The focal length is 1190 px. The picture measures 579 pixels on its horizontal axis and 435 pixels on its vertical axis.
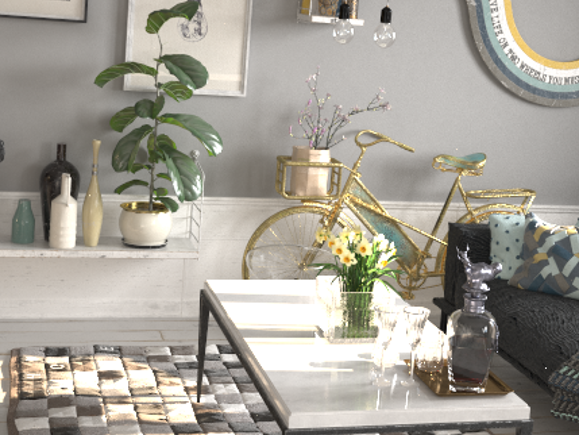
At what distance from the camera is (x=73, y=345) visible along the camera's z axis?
542 cm

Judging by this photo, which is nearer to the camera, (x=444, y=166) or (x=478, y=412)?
(x=478, y=412)

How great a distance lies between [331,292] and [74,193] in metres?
2.05

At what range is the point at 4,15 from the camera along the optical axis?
5469mm

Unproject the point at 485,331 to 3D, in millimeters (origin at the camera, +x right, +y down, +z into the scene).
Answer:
(568, 331, 3456)

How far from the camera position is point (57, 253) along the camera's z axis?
546 centimetres

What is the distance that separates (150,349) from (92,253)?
1.70 feet

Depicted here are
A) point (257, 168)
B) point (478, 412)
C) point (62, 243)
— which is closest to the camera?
point (478, 412)

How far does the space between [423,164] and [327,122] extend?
56cm

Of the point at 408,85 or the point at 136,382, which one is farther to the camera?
the point at 408,85

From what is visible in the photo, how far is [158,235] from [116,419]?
1256 millimetres

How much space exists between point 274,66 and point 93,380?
1776 millimetres

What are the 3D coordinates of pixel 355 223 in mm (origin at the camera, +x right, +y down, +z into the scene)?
(337, 30, 6081)

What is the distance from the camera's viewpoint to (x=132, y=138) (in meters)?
5.49

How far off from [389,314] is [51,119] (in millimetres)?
2671

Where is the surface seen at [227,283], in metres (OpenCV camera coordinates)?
(-0.23, 0.24, 4.60)

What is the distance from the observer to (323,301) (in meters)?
3.97

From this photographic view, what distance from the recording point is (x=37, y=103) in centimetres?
561

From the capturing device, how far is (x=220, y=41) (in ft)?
18.7

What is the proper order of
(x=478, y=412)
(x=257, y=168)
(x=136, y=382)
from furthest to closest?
(x=257, y=168) > (x=136, y=382) > (x=478, y=412)

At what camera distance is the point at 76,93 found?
222 inches

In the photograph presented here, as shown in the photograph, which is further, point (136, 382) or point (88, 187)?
point (88, 187)

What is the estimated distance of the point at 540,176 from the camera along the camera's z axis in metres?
6.27
